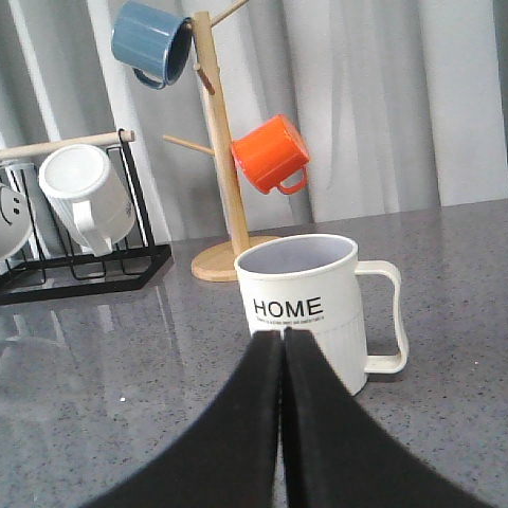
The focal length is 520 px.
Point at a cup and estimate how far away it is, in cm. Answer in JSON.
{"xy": [298, 283], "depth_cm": 31.4}
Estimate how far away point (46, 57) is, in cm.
73.8
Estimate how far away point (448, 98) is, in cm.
70.2
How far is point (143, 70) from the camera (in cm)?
59.3
